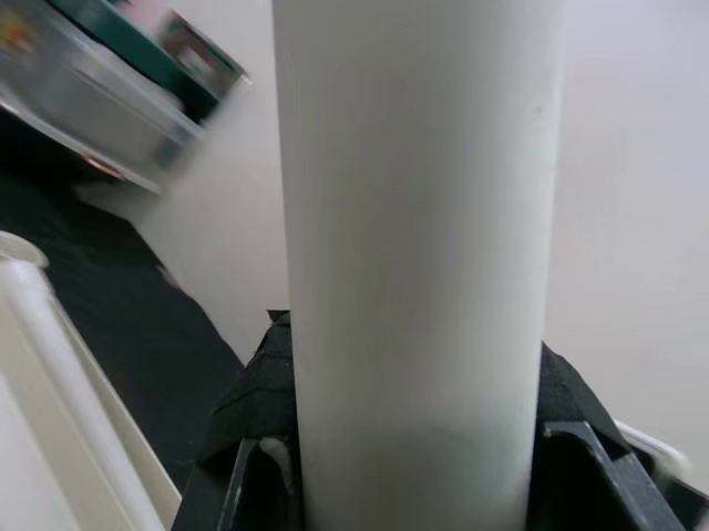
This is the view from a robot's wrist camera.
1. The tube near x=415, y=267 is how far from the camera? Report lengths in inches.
roughly 2.1 in
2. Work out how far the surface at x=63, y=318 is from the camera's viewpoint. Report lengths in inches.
roughly 16.7 in
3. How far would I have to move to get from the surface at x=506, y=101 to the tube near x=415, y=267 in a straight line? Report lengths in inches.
roughly 0.9 in
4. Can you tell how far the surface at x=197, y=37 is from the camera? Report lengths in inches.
roughly 35.5 in
